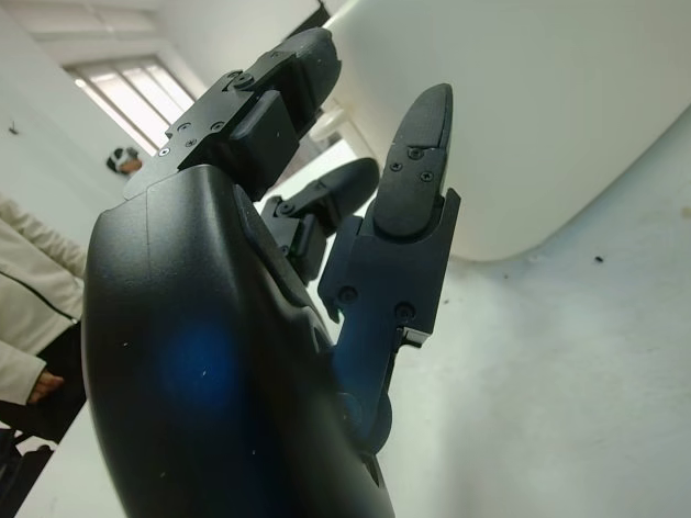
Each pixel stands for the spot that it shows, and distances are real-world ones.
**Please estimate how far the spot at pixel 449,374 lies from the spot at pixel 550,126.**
12.3cm

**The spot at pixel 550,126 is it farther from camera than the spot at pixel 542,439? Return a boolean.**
True

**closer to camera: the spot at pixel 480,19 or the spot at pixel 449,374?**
The spot at pixel 480,19

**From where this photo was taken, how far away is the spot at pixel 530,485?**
11.4cm

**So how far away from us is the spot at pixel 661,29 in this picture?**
13.7cm

